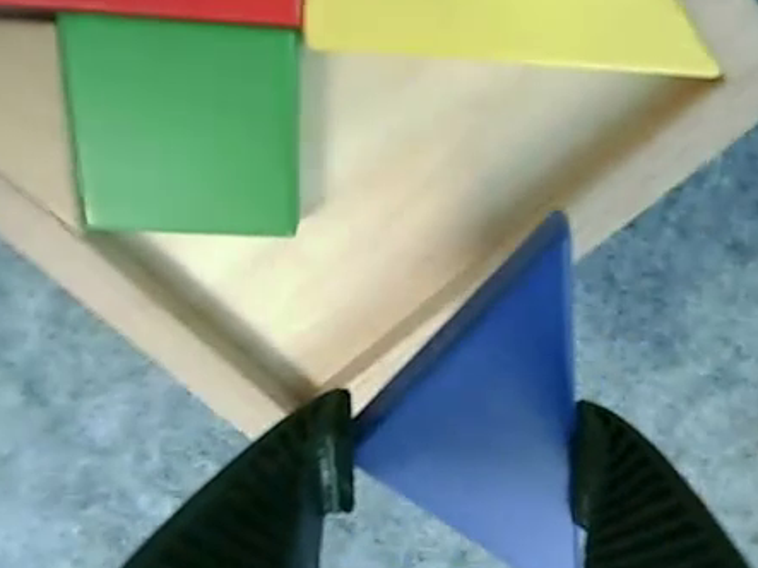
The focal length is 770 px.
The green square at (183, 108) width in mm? 35 millimeters
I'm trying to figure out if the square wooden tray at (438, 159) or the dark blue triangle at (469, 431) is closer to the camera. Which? the dark blue triangle
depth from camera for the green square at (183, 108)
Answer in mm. 124 millimeters
